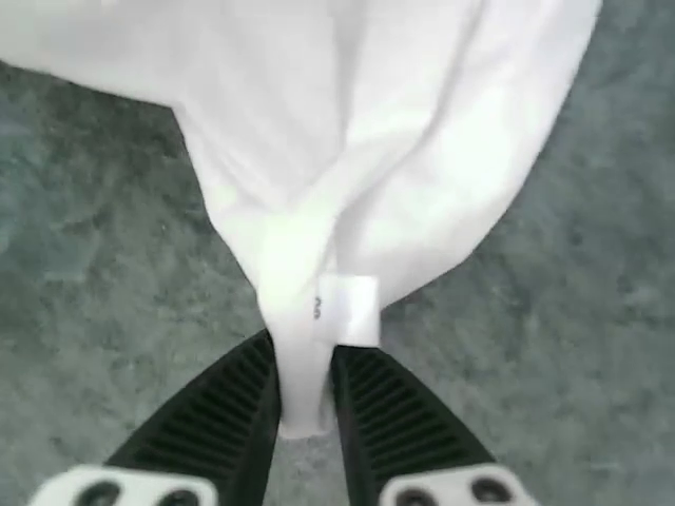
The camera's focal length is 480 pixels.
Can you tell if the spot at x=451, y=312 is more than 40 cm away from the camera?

no

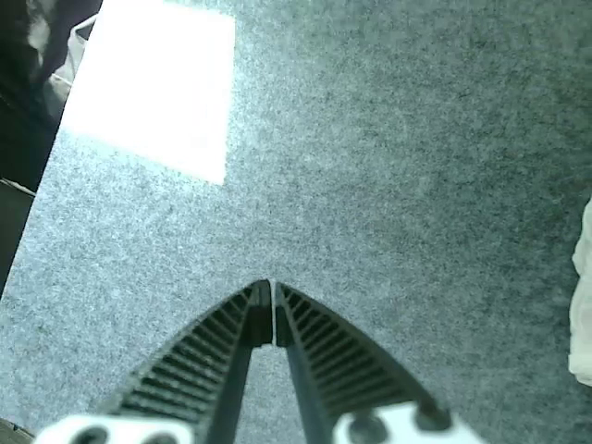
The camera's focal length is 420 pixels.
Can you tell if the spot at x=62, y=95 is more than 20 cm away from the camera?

yes

